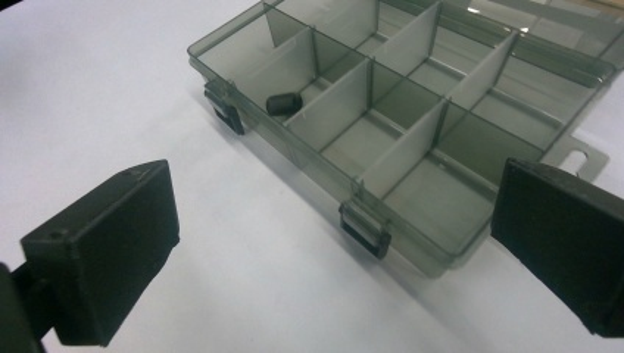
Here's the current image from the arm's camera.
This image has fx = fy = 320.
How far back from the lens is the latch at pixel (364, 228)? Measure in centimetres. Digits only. 14.1
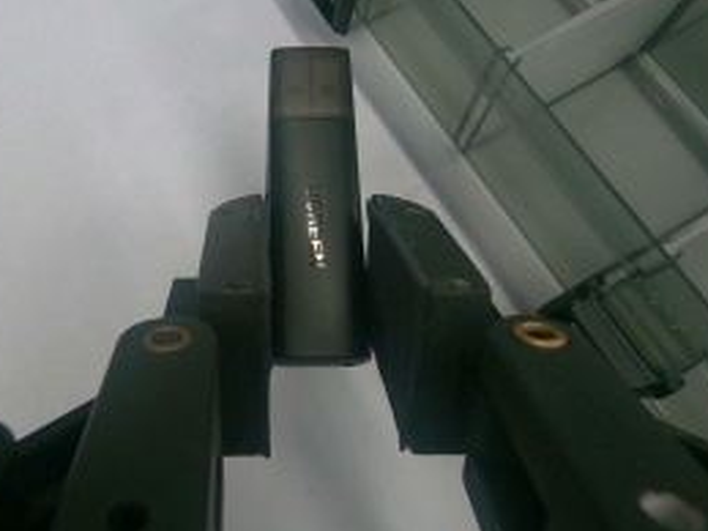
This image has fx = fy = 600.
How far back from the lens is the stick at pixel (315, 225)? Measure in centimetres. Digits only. 9.8
